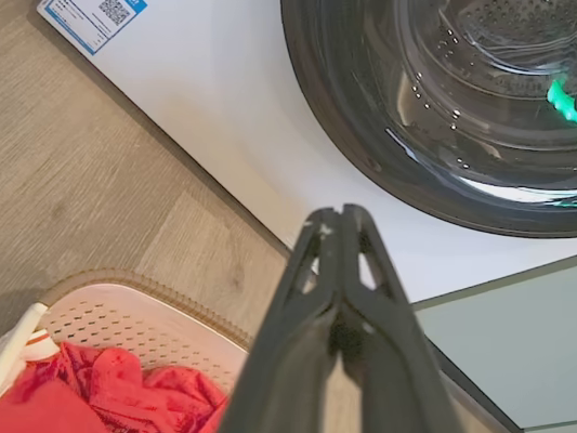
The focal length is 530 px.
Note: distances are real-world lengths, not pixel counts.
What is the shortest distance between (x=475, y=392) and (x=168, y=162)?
2.233 ft

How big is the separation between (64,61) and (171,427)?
421 millimetres

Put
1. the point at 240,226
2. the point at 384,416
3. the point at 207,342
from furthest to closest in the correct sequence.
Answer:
the point at 240,226 > the point at 207,342 > the point at 384,416

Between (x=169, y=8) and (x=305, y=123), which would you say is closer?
(x=169, y=8)

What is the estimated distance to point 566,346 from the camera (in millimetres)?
797

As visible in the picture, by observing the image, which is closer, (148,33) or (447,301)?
(148,33)

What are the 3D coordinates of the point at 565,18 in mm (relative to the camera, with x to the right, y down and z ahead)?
(253, -180, 442)

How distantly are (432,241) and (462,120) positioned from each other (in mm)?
197

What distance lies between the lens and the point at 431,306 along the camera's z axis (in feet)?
2.622

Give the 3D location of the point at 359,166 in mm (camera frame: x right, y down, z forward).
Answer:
(78, -54, 569)

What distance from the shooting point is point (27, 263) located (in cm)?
53.5

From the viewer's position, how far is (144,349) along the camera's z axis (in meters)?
0.519

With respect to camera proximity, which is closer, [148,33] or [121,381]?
[121,381]

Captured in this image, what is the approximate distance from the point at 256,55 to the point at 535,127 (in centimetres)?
30.0

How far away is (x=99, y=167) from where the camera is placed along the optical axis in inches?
24.60

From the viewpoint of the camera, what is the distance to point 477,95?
20.34 inches

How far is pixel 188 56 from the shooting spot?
57.4cm

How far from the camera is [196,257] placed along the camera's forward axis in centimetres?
68.2

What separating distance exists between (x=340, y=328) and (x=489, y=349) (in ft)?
2.781

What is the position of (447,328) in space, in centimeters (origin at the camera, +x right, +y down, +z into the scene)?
(25.0, 17.6, 83.2)

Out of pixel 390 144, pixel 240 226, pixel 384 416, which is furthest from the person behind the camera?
pixel 240 226

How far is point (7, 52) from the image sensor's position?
587mm

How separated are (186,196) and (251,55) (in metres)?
0.227
